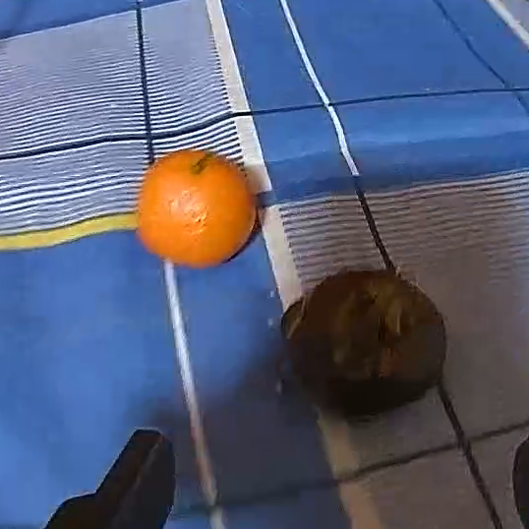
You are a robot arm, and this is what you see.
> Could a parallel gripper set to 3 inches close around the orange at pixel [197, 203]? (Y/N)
Y
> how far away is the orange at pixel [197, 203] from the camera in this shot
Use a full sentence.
The range from the camera to the orange at pixel [197, 203] is 18.7 centimetres.
